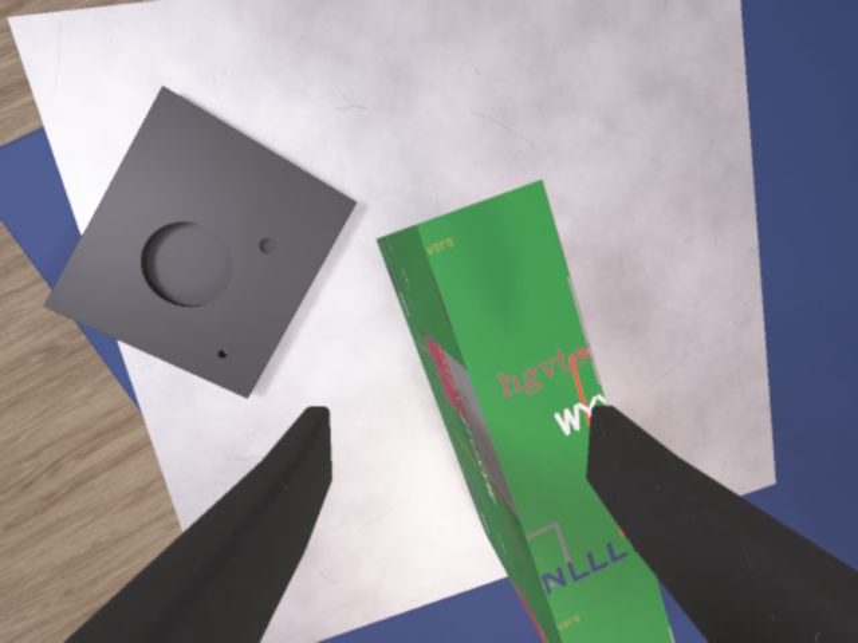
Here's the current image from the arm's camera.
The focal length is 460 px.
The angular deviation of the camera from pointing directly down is 14 deg.
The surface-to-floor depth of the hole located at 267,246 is 0.4 cm.
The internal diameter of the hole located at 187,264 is 4.6 cm.
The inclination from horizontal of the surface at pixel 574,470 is 0 deg.
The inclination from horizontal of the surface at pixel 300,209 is 0 deg.
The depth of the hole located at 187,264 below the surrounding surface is 0.9 cm.
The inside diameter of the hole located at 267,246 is 0.9 cm.
